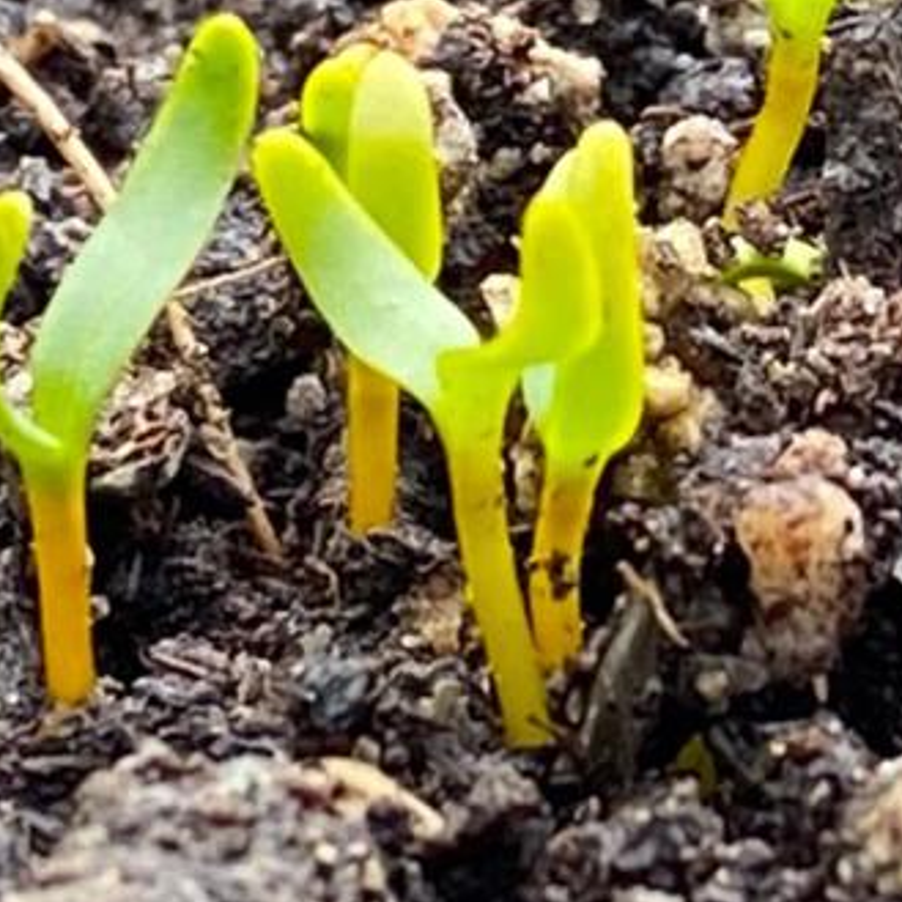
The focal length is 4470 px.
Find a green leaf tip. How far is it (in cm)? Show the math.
Position in the image: (149, 234)
Endpoints: (50, 431), (248, 31)
Apparent span = sqrt((248 - 50)^2 + (431 - 31)^2) = 446 px
Physical span: about 1.5 cm
Distance = focal length * physical span / apparent span = 4470 * 1.5 / 446 = 15.0 cm
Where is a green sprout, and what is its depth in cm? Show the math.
Position in the image: (89, 319)
Endpoints: (50, 692), (215, 17)
Apparent span = sqrt((215 - 50)^2 + (692 - 17)^2) = 695 px
Physical span: about 2.3 cm
Distance = focal length * physical span / apparent span = 4470 * 2.3 / 695 = 14.8 cm
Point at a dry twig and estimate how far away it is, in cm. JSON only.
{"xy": [174, 313], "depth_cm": 17.7}
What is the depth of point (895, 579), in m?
0.155
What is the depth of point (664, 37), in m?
0.195
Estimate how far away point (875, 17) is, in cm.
18.2
